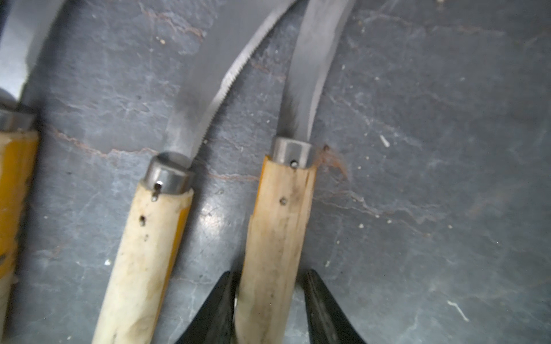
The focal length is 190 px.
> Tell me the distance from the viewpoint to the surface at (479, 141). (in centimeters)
8.1 cm.
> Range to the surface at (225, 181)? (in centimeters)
8.8 cm.
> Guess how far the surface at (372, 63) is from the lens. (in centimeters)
7.7 cm.
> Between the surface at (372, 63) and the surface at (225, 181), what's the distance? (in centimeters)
7.6 cm.
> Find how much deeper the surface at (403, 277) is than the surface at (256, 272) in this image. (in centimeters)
2.1 cm.
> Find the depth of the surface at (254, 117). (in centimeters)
8.2 cm.
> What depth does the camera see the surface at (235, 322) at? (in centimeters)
8.2 cm.
